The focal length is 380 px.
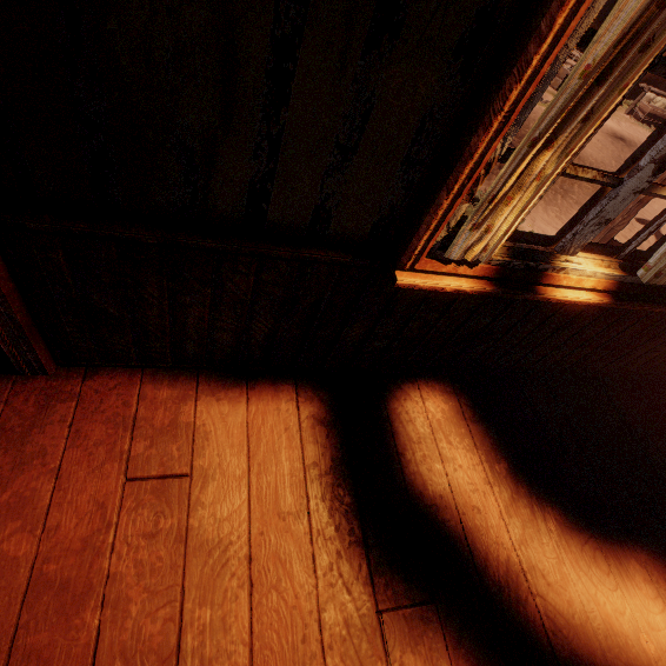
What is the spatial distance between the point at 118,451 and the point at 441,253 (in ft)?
5.05

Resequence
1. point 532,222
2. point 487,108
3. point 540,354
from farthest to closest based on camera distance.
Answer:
point 532,222, point 540,354, point 487,108

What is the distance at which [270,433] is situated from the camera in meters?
1.80

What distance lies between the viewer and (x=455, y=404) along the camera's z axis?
224 cm

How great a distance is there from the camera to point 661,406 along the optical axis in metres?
2.78

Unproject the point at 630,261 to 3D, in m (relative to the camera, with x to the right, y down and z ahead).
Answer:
(1.38, -0.34, 1.79)

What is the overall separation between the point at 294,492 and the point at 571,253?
1595mm

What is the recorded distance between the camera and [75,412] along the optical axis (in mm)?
1594

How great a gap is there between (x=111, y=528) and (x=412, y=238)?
1541mm

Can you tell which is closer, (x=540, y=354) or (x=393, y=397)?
(x=393, y=397)

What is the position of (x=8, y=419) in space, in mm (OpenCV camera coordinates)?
(-1318, 349, 1502)

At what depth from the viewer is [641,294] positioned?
1847 millimetres

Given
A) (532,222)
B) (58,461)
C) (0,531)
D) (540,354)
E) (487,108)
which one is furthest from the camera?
(532,222)

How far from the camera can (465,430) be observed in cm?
215

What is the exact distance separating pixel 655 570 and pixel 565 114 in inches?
88.9

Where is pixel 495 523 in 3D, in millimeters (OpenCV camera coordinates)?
(785, 915, 1886)

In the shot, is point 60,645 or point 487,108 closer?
point 487,108

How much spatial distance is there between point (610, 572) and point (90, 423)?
8.27 feet

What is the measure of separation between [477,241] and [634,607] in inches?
74.2

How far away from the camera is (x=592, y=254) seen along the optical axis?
1.72m

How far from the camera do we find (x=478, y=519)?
1.87 m

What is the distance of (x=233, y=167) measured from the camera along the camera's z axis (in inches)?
42.5

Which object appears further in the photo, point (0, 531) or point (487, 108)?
point (0, 531)
